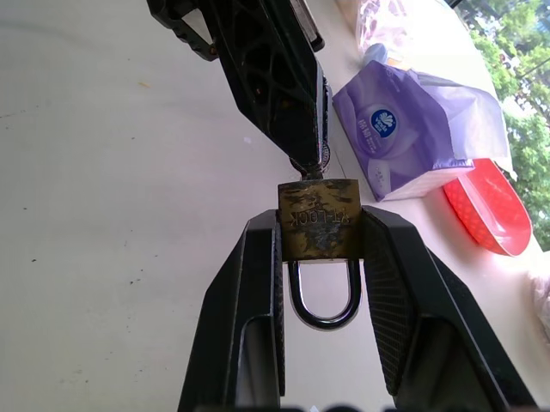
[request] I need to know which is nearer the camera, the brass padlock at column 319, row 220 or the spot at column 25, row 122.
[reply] The nearer one is the brass padlock at column 319, row 220.
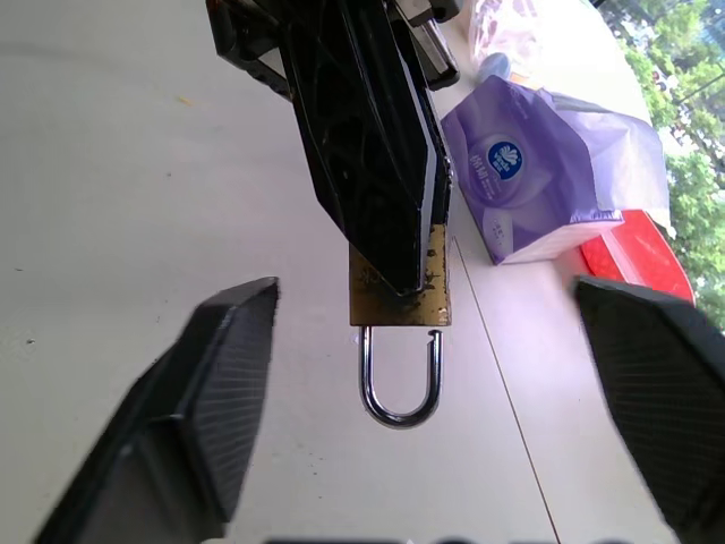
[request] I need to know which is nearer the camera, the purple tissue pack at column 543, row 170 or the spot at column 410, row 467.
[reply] The nearer one is the spot at column 410, row 467.
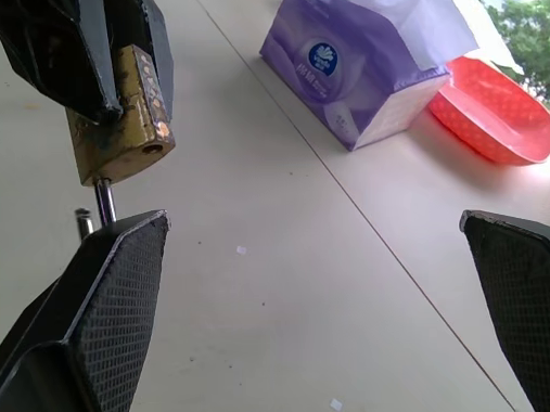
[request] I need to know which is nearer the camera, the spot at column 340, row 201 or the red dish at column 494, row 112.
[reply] The nearer one is the spot at column 340, row 201.
